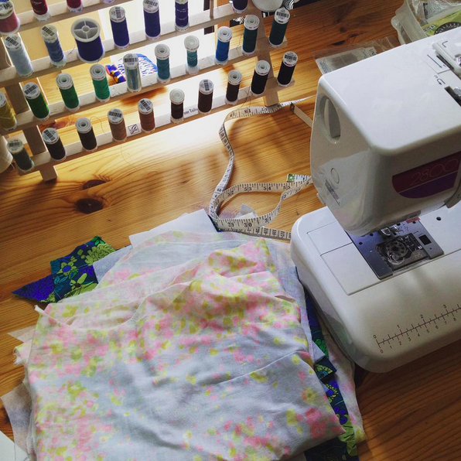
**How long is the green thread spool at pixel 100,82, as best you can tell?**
5.0 cm

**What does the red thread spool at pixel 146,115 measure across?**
1.9 cm

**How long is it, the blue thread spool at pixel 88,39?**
5.7 cm

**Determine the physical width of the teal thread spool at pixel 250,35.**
1.8 cm

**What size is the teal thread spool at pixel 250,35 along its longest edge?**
5.5 cm

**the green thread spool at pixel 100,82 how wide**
1.9 cm

